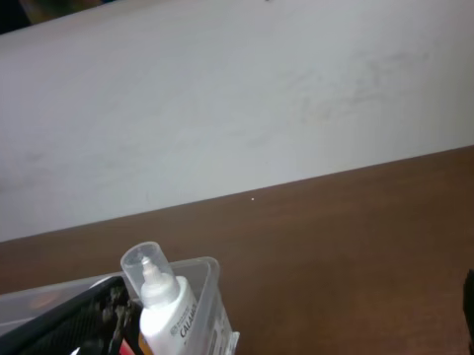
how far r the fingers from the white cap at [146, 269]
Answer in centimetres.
18 centimetres.
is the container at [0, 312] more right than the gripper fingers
No.
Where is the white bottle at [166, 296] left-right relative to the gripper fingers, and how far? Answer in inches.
Left by 4 inches.
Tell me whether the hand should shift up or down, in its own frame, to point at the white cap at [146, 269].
Down.
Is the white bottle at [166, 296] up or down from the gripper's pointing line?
Down.
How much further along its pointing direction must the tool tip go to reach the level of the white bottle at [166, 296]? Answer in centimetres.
11 centimetres.
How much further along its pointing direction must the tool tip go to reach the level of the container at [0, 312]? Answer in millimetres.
172 millimetres.
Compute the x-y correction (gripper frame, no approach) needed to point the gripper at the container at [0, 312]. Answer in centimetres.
Left by 30 centimetres and down by 20 centimetres.
